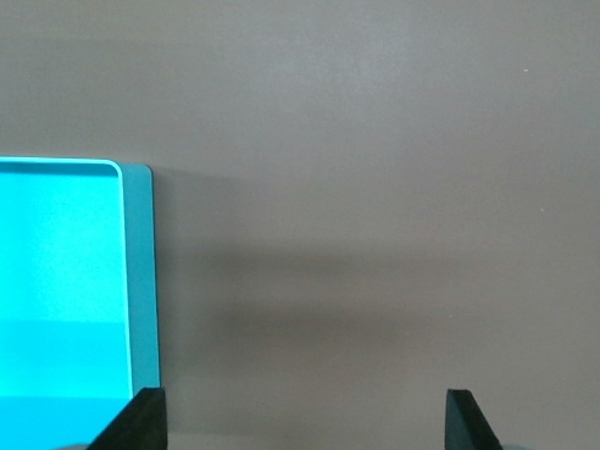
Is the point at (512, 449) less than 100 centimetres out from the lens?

yep

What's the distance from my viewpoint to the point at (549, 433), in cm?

60.0 centimetres from the camera.

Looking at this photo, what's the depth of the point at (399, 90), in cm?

Close to 53.3 centimetres.

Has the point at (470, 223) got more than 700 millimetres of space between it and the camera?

nope

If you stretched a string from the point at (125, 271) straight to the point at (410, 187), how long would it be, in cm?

About 32.5 centimetres, straight-line.

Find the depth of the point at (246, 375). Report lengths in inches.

Approximately 24.0 inches.

